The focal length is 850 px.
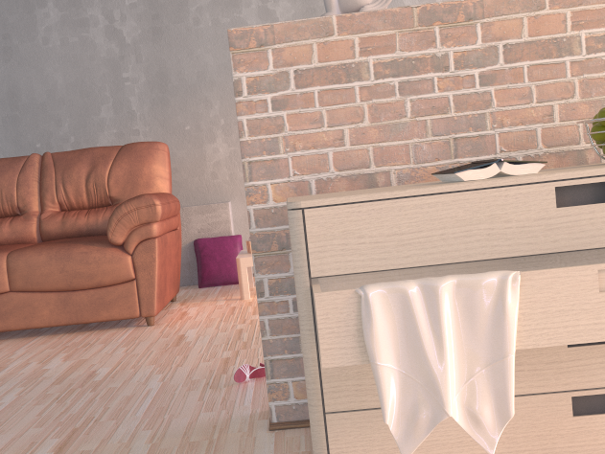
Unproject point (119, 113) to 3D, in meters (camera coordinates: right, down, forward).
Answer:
(-1.26, -0.78, 5.81)

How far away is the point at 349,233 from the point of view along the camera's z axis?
5.78 ft

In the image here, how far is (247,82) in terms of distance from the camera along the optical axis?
2192 mm

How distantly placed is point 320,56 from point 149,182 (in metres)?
2.79

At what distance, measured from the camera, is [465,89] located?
7.22ft

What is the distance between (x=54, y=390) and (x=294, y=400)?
1127 millimetres

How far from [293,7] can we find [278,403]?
13.3 ft

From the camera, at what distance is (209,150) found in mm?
5837

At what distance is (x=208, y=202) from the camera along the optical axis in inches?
231

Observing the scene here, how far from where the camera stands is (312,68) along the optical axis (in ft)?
7.19

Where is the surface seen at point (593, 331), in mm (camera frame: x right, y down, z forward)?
(519, 189, 1567)

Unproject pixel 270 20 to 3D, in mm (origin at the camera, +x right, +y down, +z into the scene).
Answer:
(-217, -1393, 5788)

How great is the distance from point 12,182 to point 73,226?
19.0 inches

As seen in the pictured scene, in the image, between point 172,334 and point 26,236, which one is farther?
point 26,236

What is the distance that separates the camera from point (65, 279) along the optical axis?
411cm

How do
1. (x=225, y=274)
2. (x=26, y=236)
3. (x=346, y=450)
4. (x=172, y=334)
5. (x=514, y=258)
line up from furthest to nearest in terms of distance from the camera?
(x=225, y=274)
(x=26, y=236)
(x=172, y=334)
(x=514, y=258)
(x=346, y=450)

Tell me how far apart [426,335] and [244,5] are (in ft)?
15.1

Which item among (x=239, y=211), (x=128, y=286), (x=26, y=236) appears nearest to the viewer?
(x=128, y=286)

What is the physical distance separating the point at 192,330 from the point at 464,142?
81.2 inches

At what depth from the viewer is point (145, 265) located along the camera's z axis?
4.13m

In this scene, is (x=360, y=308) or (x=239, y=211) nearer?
(x=360, y=308)

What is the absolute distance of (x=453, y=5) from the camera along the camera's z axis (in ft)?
7.18

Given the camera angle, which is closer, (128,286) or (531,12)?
(531,12)
